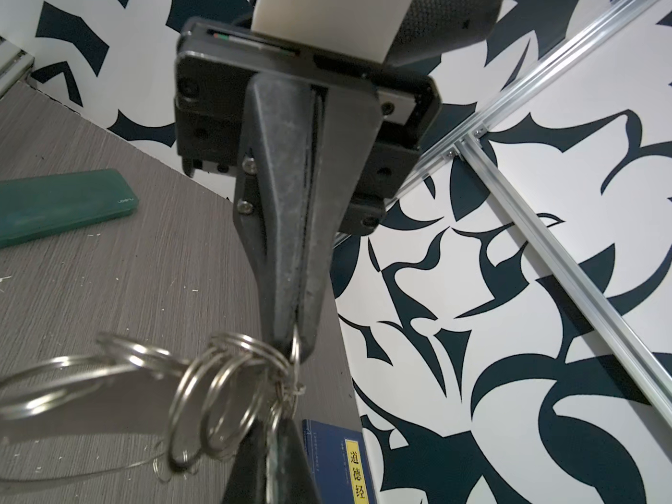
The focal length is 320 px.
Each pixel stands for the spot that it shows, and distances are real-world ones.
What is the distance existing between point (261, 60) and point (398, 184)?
3.06 inches

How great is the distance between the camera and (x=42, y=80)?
47.8 centimetres

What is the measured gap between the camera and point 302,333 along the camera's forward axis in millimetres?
88

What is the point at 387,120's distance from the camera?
0.446ft

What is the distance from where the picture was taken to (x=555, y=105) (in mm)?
683

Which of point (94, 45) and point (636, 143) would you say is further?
point (636, 143)

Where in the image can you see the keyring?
(223,390)

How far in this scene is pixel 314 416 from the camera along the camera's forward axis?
554 mm

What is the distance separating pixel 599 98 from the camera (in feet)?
2.097

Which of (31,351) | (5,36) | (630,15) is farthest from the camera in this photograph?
(630,15)

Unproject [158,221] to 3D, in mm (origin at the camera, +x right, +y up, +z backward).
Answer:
(-299, 48, -495)

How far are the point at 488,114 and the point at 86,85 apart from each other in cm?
78.1

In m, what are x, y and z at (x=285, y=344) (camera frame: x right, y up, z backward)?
(-0.014, -0.023, -0.086)

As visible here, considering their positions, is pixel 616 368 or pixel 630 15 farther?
pixel 630 15

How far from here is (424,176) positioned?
31.90 inches

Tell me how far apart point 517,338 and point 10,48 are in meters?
0.930

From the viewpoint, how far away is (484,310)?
626 mm

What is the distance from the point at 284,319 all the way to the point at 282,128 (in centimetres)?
5.4
